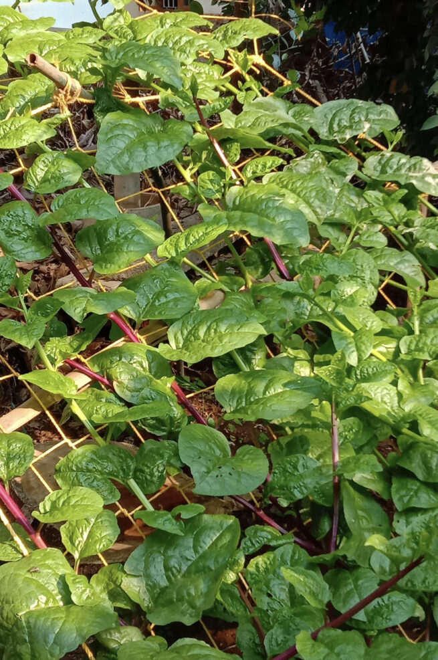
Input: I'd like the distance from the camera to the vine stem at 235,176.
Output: 115.5 cm
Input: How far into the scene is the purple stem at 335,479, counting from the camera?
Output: 93.2 cm
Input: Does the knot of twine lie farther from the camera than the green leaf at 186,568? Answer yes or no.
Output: Yes
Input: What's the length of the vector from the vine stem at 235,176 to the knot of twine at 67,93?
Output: 24.9 cm
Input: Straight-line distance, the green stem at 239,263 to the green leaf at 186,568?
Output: 43.8 cm
